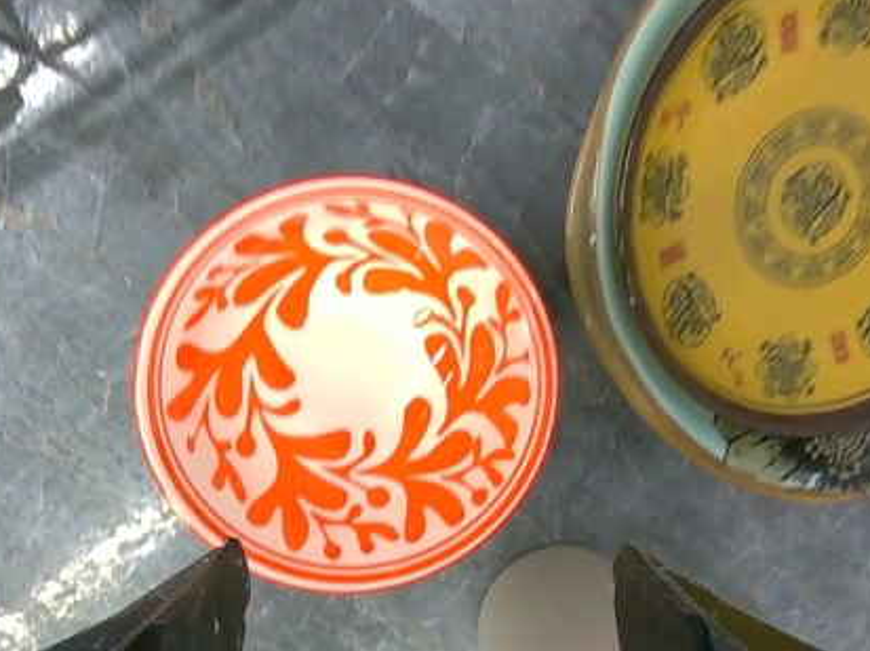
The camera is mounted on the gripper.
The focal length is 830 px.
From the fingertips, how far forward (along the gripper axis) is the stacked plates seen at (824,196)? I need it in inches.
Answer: 5.9
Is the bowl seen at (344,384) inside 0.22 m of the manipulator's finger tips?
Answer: Yes
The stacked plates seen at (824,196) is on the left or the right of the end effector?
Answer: right
